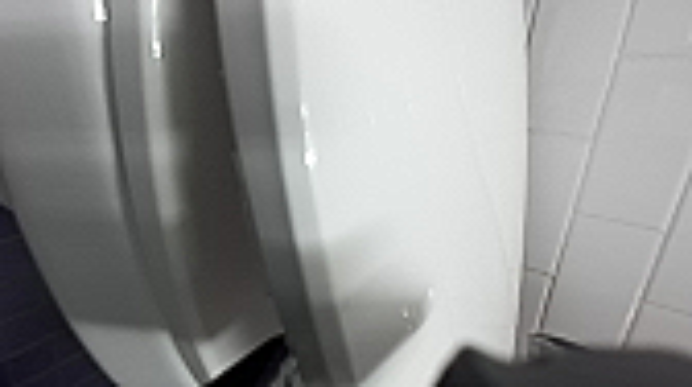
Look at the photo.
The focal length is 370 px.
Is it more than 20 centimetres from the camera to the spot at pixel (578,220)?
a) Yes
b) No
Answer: a
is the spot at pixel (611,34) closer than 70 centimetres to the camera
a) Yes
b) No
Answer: a
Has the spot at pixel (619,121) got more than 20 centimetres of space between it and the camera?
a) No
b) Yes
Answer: b
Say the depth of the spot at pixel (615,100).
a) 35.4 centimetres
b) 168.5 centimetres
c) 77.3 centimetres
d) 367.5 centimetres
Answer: a
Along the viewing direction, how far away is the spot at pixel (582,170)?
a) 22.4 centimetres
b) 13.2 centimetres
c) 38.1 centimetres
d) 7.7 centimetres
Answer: c
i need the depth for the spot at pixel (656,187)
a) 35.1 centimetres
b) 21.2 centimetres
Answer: a
